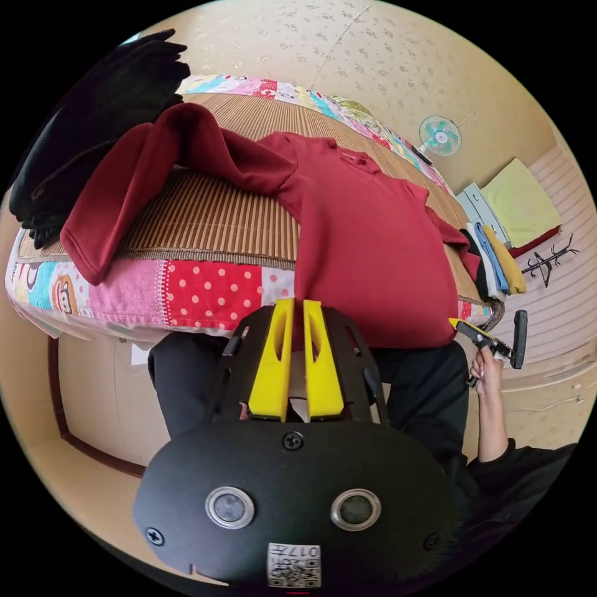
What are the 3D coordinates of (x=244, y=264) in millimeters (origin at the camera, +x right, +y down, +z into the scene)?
(-78, -56, 234)

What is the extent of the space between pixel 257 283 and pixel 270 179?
0.189 meters

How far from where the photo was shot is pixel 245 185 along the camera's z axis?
25.1 centimetres

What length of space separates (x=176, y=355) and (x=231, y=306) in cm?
14.7

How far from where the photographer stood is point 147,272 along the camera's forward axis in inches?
7.35

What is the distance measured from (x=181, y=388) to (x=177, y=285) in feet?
0.538

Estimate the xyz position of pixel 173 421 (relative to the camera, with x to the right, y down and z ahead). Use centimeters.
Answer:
(-20.3, 18.8, 20.1)

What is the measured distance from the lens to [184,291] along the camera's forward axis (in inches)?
8.07

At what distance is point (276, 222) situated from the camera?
272 millimetres

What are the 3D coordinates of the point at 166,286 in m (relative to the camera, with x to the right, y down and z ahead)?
(-0.179, -0.024, 0.197)

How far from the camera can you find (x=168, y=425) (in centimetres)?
20.1

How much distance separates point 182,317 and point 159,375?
0.448ft

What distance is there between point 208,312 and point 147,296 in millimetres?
94

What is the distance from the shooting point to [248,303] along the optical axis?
0.235 metres

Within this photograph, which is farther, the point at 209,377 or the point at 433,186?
the point at 433,186

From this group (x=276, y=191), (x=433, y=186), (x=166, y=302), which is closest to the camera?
(x=166, y=302)

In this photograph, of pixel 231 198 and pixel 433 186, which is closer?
pixel 231 198

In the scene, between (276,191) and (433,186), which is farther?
(433,186)

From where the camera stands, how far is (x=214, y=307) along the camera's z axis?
0.730ft

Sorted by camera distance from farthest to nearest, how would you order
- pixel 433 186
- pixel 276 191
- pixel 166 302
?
1. pixel 433 186
2. pixel 276 191
3. pixel 166 302

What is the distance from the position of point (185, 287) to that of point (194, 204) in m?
0.147

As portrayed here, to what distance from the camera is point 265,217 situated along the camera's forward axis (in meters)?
0.266

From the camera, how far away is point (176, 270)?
20.1 centimetres
